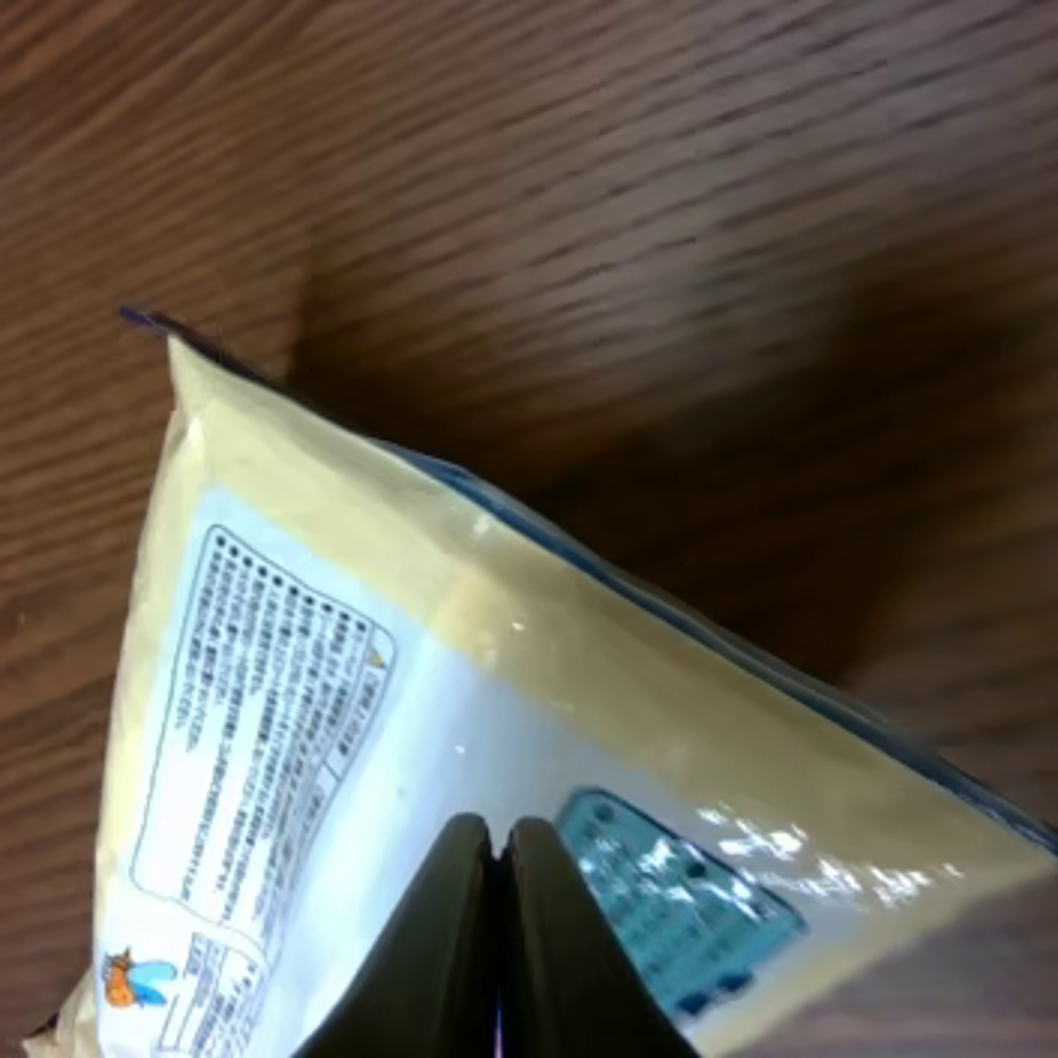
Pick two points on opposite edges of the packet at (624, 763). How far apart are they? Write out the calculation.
Actual span ≈ 15.6 cm
Edge pixels: (118, 690), (1035, 823)
Apparent span = √((1035 − 118)² + (823 − 690)²) = 927 px
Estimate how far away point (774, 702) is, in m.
0.130
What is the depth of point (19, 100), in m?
0.190
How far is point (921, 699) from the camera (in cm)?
16.2
